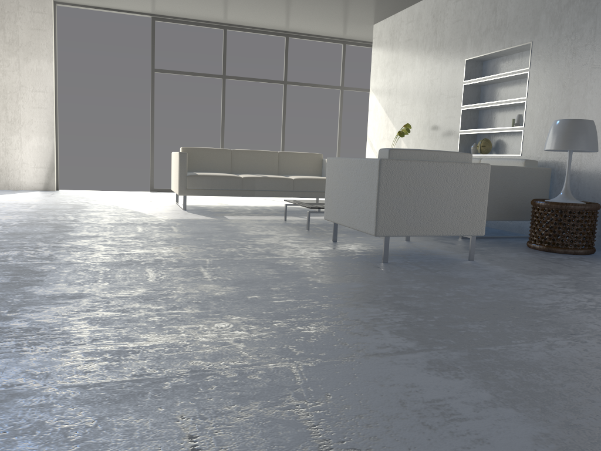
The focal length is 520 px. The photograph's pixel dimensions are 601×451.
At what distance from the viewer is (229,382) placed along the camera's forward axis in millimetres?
1320

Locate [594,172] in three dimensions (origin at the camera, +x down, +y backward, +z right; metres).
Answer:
(-0.40, -3.92, 2.22)

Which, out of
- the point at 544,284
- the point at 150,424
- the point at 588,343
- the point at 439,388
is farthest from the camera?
the point at 544,284

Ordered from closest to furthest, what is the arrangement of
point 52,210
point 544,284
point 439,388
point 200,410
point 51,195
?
point 200,410 → point 439,388 → point 544,284 → point 52,210 → point 51,195

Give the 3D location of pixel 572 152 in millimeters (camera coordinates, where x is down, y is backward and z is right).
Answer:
(-520, -3703, 1936)

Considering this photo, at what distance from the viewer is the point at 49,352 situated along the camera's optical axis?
4.81ft

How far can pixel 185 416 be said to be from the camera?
44.8 inches

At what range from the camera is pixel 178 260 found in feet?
9.22

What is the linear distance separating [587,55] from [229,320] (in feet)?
12.0

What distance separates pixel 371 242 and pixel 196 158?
9.37ft

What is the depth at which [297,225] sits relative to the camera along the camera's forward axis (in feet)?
14.9

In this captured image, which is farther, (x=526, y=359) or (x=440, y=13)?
(x=440, y=13)

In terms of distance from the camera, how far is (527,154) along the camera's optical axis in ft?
15.0

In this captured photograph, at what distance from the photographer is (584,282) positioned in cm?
270

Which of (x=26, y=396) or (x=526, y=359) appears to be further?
(x=526, y=359)

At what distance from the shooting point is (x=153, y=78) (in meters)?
7.46

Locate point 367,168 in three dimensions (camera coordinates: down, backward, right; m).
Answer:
(-0.33, -3.03, 0.39)

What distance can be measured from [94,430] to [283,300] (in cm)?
111

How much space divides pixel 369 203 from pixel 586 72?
2.30m

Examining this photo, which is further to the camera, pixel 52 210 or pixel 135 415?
pixel 52 210

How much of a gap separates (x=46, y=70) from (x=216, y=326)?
21.1ft

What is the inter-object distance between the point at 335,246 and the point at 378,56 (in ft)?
15.0

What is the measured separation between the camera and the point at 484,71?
5.43 m
